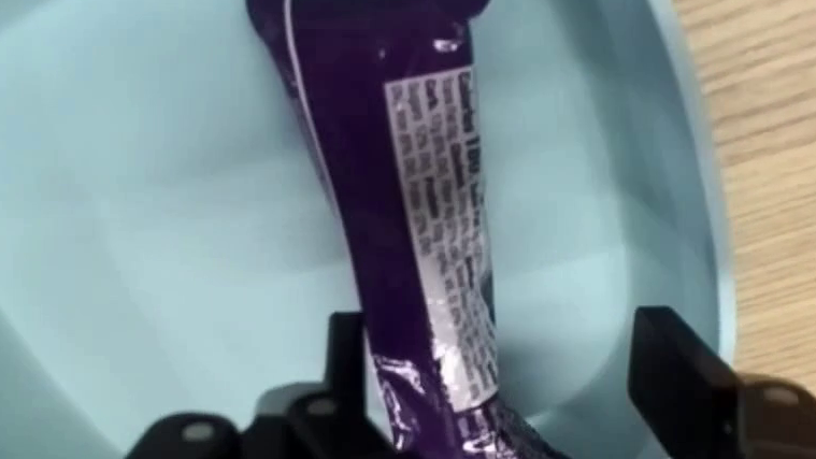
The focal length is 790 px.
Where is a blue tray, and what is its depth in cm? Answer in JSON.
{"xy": [71, 233], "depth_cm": 19.2}
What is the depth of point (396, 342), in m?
0.165
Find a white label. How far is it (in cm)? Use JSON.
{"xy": [429, 99], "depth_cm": 14.5}
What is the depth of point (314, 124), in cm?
14.8
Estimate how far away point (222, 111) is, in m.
0.173
